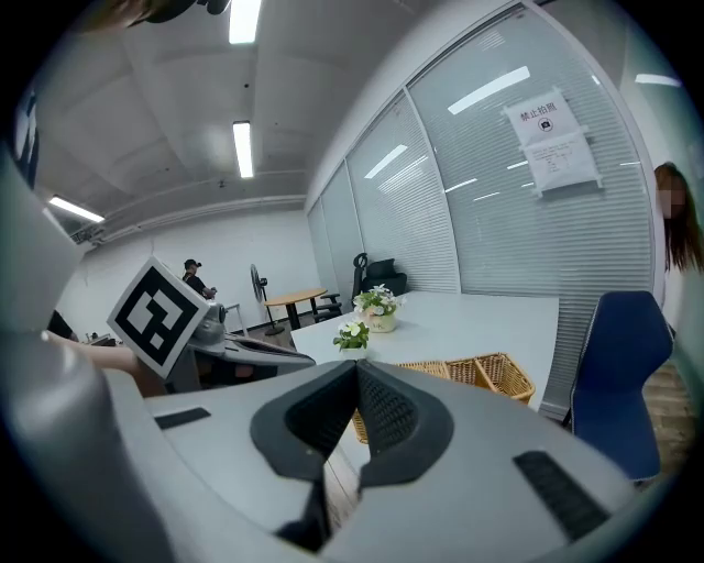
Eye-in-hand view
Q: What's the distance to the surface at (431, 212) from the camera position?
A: 1.0 m
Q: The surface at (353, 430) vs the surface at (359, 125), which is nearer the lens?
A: The surface at (353, 430)
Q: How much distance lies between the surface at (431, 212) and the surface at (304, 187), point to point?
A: 3.3 m
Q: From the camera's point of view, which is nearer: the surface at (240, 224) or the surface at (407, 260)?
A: The surface at (407, 260)
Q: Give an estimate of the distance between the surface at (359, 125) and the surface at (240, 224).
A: 3.2 m
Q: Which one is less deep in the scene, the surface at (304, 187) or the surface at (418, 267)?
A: The surface at (418, 267)
